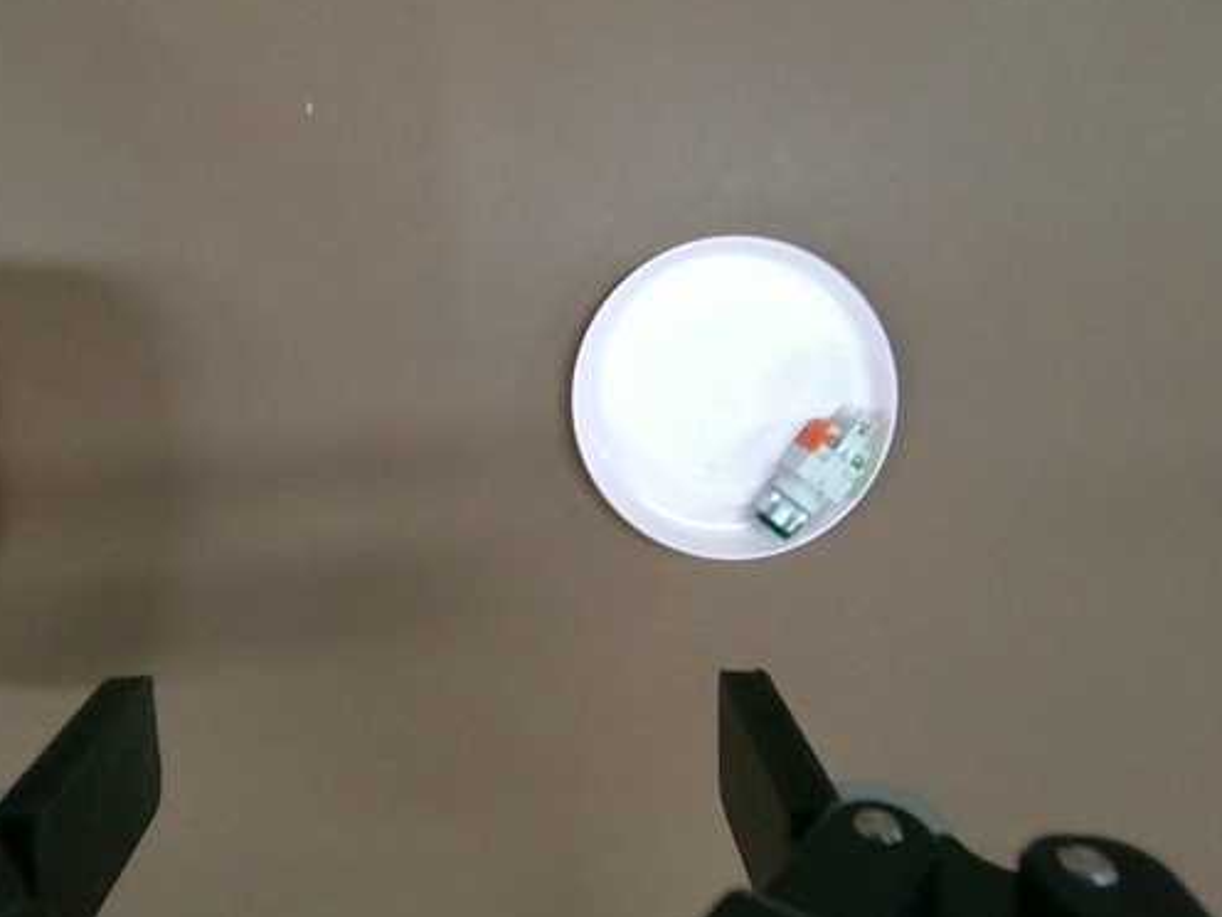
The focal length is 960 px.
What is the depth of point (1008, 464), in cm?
55.7
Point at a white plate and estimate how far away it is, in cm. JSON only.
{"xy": [728, 341], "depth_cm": 55.6}
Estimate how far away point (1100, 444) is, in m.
0.555
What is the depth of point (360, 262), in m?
0.564
